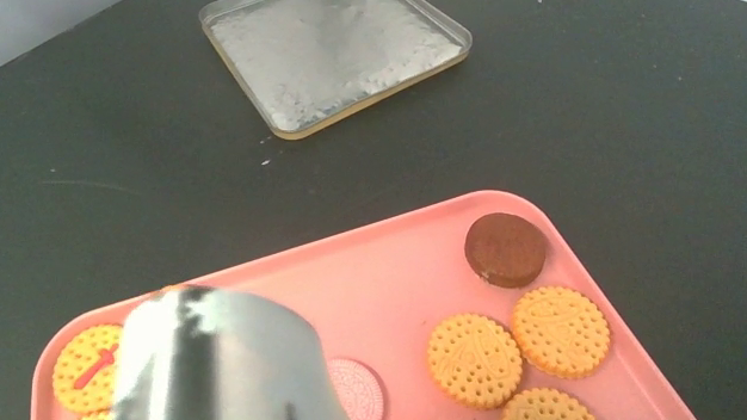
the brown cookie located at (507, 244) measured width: 4.3 cm.
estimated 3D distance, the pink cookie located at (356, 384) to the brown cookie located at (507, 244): 11.6 cm.
